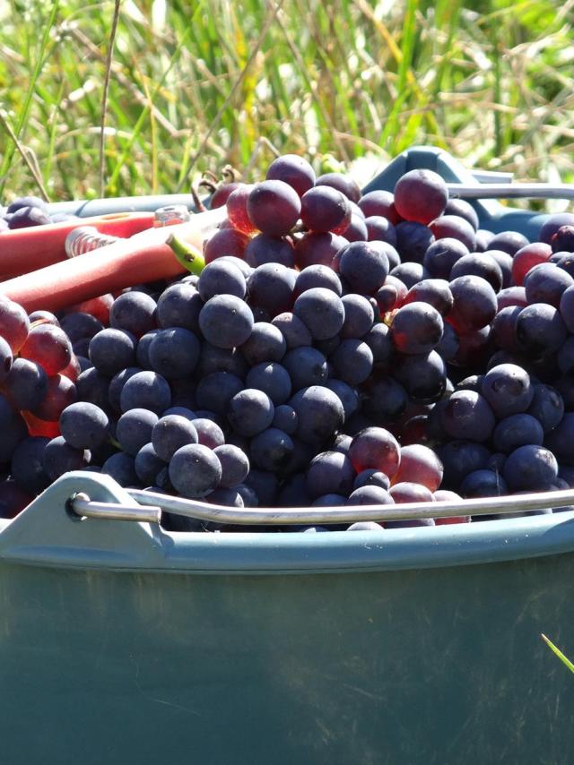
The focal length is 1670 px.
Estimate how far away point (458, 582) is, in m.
0.430
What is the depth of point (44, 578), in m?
0.432
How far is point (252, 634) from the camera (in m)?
0.427
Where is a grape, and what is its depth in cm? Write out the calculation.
Pixel: (30, 465)
Edge pixels: (30, 436), (30, 491)
Size in pixels = 491 - 436 = 55 px
Actual size ≈ 1.6 cm
Depth = focal length * actual size / size in pixels = 1670 * 1.6 / 55 = 48.6 cm
